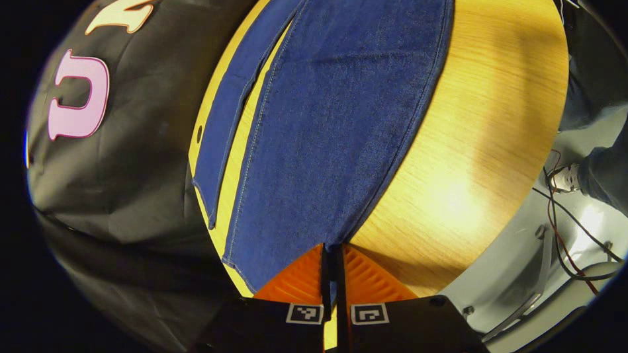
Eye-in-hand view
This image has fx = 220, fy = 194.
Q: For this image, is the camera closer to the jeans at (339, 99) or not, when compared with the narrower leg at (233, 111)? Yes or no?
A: Yes
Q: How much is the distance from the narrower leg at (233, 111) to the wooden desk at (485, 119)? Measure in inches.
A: Approximately 13.7 inches
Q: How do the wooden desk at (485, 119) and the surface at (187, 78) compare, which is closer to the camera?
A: The wooden desk at (485, 119)
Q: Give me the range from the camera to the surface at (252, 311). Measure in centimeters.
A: Approximately 6.7 centimeters
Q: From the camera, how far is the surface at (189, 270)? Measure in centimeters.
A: Approximately 60.2 centimeters
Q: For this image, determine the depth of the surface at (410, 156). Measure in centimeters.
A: Approximately 11.3 centimeters
